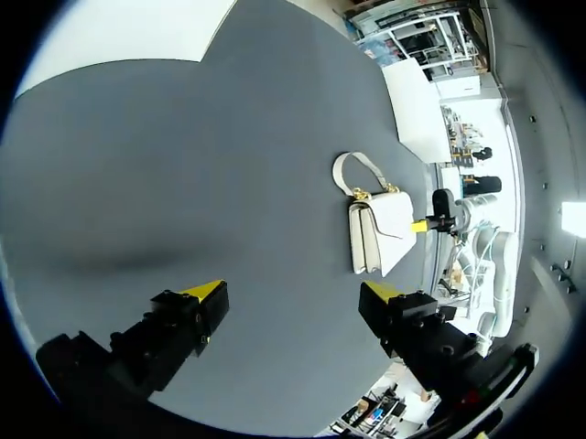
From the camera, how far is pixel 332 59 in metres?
0.325

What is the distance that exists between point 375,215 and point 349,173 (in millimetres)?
92

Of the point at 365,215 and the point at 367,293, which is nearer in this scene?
the point at 367,293

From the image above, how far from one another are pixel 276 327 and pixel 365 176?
326 mm

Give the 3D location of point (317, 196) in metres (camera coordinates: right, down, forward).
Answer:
(0.037, -0.033, 0.288)

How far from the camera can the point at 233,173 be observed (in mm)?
207

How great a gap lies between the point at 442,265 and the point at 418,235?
1.030 metres

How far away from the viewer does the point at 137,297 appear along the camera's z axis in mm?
139

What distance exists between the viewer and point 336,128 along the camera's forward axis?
31.8 cm

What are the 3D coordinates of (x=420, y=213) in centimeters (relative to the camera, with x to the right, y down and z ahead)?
(51.6, -1.9, 65.9)

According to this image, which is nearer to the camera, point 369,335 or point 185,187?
point 185,187

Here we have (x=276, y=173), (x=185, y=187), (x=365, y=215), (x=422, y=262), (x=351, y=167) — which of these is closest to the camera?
(x=185, y=187)

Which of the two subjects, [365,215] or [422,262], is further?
[422,262]

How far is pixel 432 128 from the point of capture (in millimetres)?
421

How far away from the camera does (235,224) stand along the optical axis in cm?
21.0

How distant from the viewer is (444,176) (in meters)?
1.234

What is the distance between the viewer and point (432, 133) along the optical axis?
0.424 meters

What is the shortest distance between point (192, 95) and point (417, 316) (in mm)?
269

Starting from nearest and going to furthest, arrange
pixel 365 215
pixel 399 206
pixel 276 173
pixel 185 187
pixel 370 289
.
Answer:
pixel 370 289 → pixel 185 187 → pixel 276 173 → pixel 365 215 → pixel 399 206

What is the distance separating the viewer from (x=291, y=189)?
0.257m

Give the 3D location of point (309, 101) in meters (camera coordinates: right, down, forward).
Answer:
(0.029, -0.192, 0.278)

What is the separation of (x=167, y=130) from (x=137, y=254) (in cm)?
13.0
